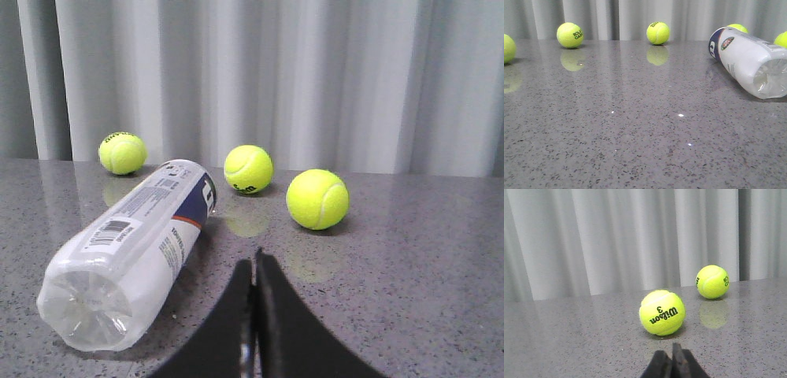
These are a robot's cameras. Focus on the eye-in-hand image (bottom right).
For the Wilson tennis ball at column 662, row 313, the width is 0.07 m.
